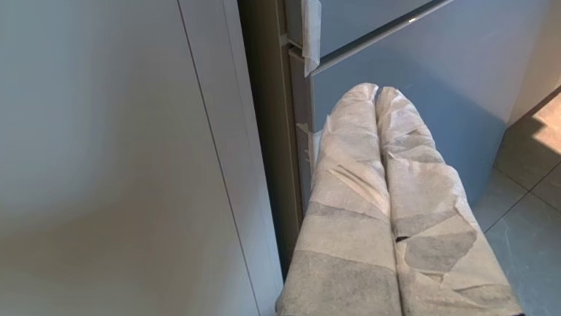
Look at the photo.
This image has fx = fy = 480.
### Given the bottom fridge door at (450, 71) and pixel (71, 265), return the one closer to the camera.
pixel (71, 265)

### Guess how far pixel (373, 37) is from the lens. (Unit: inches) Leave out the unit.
24

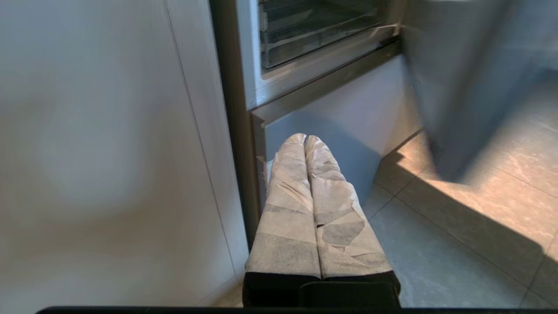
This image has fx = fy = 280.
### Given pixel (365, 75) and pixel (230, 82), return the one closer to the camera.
pixel (230, 82)

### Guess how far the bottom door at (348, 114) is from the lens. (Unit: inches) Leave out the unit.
31

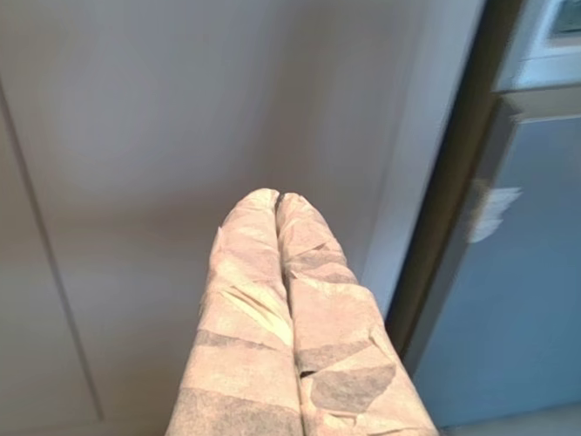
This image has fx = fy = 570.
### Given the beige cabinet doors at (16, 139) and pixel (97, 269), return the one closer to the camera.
beige cabinet doors at (16, 139)

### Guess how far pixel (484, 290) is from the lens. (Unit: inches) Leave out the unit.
36

